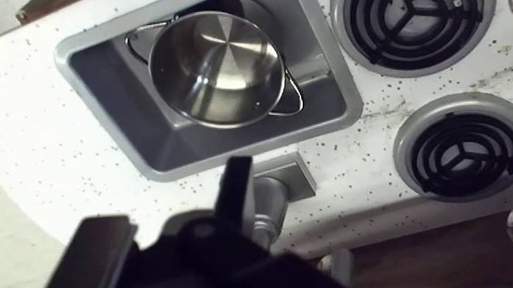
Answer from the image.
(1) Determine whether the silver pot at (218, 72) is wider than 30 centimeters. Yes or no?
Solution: no
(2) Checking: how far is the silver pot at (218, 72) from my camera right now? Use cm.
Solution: The camera is separated from the silver pot at (218, 72) by 52.9 centimeters.
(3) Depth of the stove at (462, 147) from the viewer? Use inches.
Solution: The stove at (462, 147) sits 20.2 inches from the camera.
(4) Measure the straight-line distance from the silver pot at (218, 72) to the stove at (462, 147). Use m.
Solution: Between the silver pot at (218, 72) and the stove at (462, 147), the distance is 0.247 meters.
